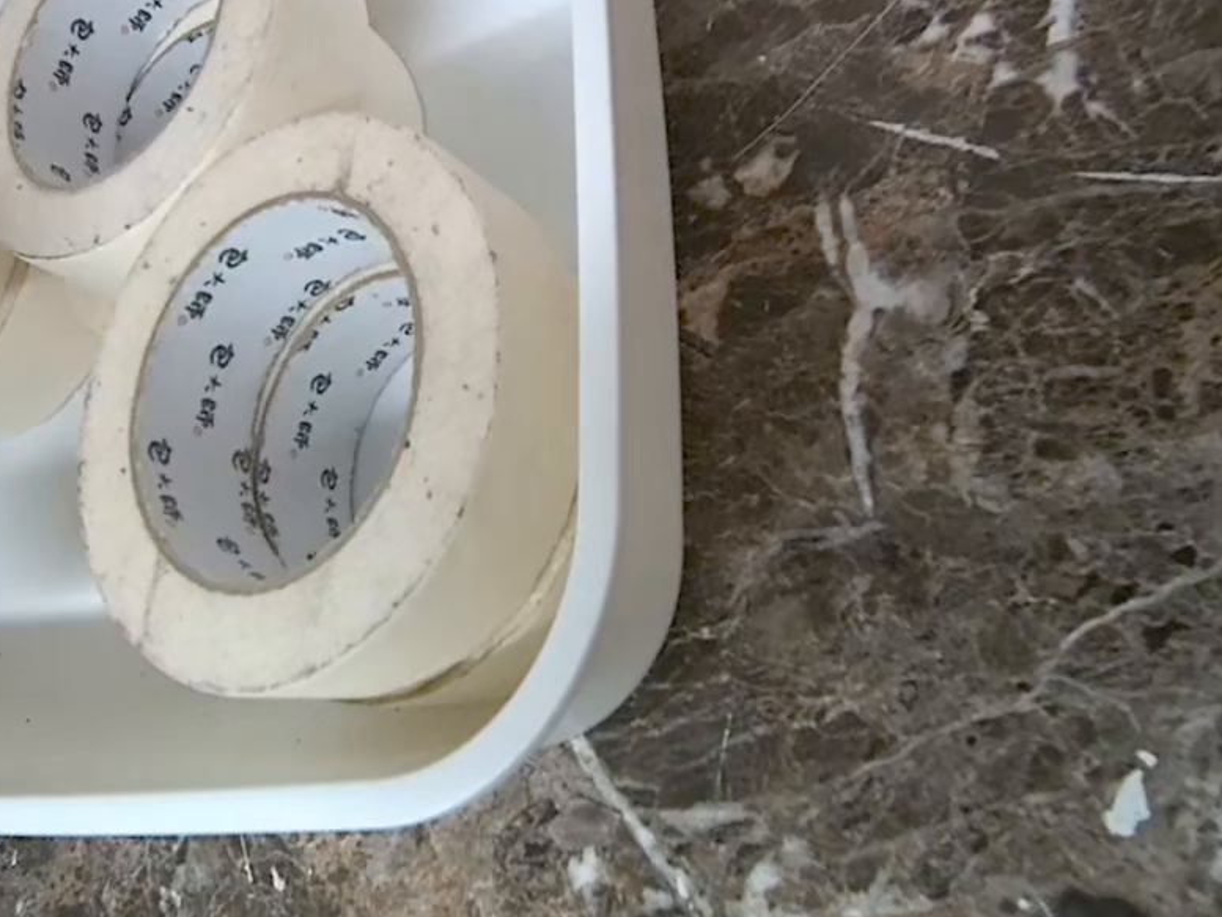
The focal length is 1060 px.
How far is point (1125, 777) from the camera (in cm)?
19.4
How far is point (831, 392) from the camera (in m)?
0.24
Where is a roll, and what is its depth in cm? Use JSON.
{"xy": [327, 412], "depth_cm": 28.3}
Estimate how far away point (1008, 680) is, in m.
0.21
